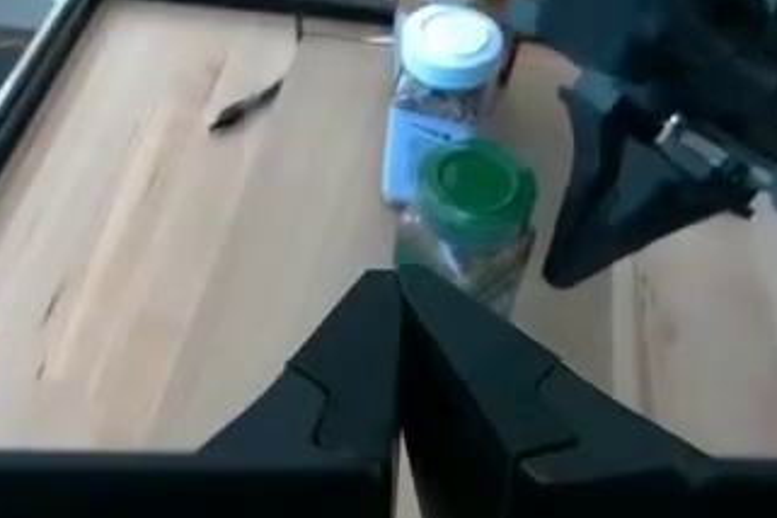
how wide would u say the green lid at <475, 177> is
Use centimetres.
about 4.3 centimeters

Out of the green lid at <475, 177> and the jar at <453, 39>, which is closer in?
the green lid

